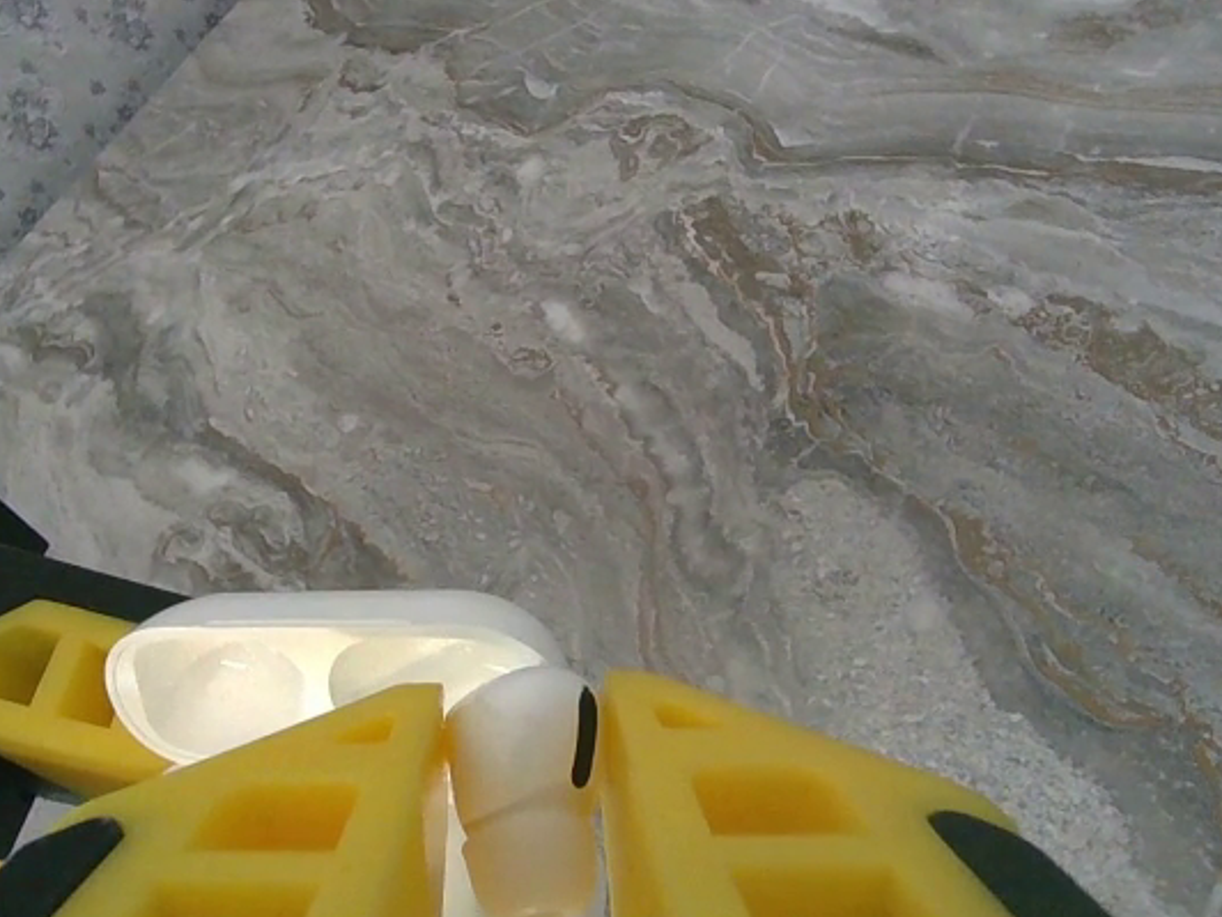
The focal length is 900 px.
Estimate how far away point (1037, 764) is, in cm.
26.6
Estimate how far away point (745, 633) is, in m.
0.317
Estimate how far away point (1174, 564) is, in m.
0.283
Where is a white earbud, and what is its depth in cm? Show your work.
Location: (524, 784)
Opposite edges: (456, 800), (596, 798)
Apparent span = √((596 − 456)² + (800 − 798)²) = 140 px
True span ≈ 1.4 cm
Depth = focal length × true span / apparent span = 900 × 1.4 / 140 = 9.0 cm
